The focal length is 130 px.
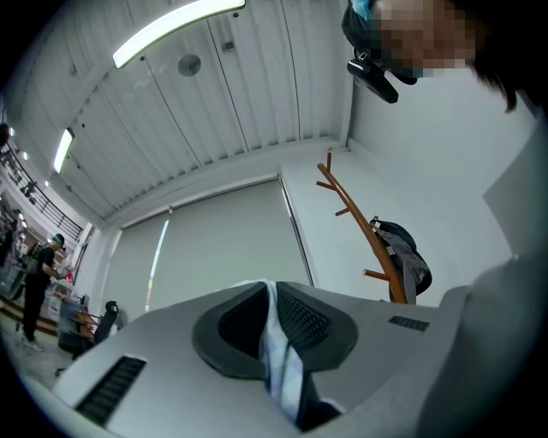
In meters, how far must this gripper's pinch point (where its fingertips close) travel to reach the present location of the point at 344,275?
0.78

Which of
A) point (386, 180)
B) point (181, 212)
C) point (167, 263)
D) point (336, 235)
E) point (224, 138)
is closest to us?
point (336, 235)

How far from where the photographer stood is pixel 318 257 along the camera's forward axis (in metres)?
0.79

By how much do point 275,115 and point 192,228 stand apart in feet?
5.57

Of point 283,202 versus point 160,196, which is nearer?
point 283,202

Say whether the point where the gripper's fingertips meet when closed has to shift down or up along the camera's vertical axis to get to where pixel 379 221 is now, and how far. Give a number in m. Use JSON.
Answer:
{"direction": "up", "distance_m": 0.051}

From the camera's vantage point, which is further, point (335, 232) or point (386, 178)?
point (386, 178)

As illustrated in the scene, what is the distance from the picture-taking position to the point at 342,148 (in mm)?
1493

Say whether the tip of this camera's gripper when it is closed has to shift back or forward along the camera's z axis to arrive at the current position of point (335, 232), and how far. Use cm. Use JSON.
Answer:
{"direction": "forward", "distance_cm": 75.6}

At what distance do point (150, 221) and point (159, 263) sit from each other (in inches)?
40.60

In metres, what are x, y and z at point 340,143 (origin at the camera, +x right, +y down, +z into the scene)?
(0.949, -1.050, 1.478)

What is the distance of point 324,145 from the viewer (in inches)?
58.30

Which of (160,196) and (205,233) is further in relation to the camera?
(160,196)

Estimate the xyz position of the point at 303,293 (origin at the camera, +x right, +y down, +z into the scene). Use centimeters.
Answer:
(2.3, 5.1, 8.1)

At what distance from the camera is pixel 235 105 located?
1152mm

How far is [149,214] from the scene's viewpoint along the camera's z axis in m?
1.78

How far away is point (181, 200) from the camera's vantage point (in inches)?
68.43

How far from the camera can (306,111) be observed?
1293 millimetres

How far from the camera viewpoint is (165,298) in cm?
98.0

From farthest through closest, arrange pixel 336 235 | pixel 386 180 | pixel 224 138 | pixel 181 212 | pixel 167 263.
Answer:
pixel 181 212 > pixel 224 138 > pixel 167 263 > pixel 386 180 > pixel 336 235

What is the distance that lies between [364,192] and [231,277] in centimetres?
139.4

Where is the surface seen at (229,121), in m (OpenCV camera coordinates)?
(-0.489, -1.187, 1.280)

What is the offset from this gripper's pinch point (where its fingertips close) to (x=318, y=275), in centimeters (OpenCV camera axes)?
(28.8, 28.4, 61.6)

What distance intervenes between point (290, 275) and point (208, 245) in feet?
2.82

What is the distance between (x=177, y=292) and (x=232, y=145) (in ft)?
5.97

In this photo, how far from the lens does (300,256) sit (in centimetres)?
102.7

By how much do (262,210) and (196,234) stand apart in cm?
80.5
